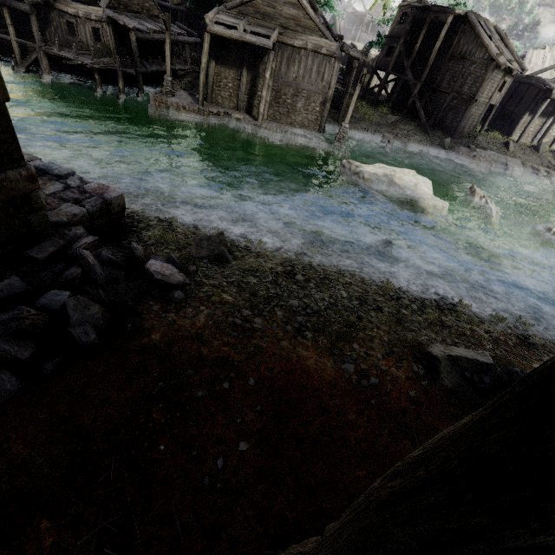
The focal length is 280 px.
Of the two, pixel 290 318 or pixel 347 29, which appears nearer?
pixel 290 318

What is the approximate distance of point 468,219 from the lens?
688 inches

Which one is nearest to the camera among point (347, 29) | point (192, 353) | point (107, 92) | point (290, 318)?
point (192, 353)

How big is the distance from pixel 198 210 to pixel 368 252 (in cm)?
690

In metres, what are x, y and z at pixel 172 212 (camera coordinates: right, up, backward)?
(-3.82, 2.34, -10.06)

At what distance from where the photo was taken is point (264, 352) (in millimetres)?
4691

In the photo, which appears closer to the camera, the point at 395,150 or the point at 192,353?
the point at 192,353

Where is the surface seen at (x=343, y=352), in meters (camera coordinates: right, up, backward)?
(1.21, -1.36, -5.04)

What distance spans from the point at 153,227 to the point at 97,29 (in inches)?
1469

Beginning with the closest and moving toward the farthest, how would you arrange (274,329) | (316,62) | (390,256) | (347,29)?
(274,329) < (390,256) < (316,62) < (347,29)

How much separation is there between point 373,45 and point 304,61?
24109mm

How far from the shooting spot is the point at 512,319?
8633mm

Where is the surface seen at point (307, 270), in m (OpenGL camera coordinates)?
(0.85, 0.18, -7.88)

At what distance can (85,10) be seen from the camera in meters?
21.8

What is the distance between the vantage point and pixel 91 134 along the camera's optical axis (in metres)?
16.6

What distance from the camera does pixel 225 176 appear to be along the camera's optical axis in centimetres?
1538

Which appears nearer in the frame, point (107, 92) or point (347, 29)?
point (107, 92)

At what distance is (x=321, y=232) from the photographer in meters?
11.8

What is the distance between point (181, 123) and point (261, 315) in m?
21.8

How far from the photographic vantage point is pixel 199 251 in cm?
767

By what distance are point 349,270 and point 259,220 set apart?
4.46 m

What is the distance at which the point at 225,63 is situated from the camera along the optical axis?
70.8 feet

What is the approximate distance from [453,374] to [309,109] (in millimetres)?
23878
